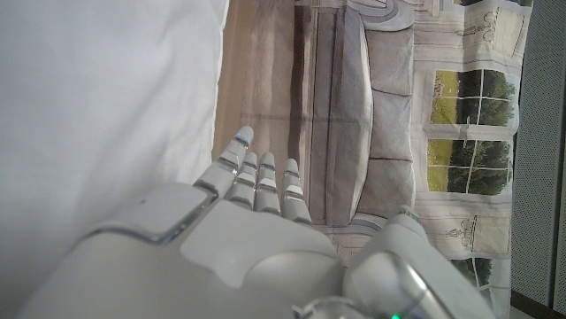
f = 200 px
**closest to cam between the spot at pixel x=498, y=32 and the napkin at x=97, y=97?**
the napkin at x=97, y=97

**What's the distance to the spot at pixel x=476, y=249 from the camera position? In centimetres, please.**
62.7 centimetres

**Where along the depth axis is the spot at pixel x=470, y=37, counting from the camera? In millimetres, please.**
588 millimetres

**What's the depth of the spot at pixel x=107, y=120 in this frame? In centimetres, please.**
12.8 centimetres

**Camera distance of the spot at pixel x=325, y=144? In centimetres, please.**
58.3 centimetres

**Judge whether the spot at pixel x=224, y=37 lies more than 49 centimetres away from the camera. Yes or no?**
no

